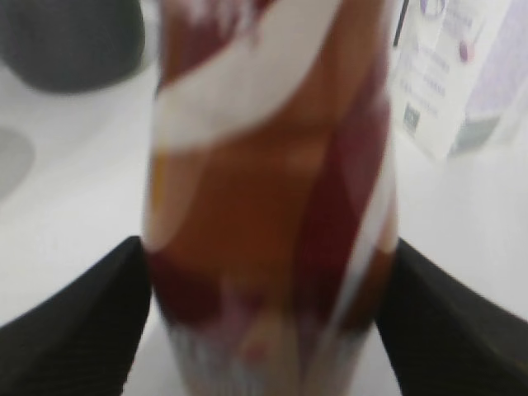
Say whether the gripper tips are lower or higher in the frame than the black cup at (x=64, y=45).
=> lower
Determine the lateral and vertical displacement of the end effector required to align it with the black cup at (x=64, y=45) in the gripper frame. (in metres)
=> left by 0.105 m, up by 0.049 m
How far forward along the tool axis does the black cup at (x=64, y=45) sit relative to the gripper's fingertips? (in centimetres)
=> about 13.8 cm
